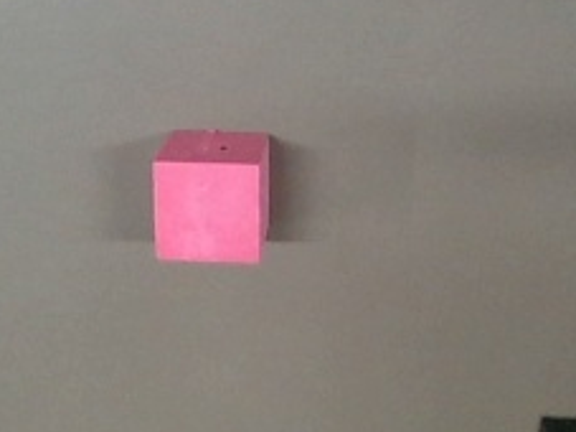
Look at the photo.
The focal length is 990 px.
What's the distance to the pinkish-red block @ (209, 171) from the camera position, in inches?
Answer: 21.4in.
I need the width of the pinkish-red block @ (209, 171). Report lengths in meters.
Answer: About 0.062m, judging by the image.
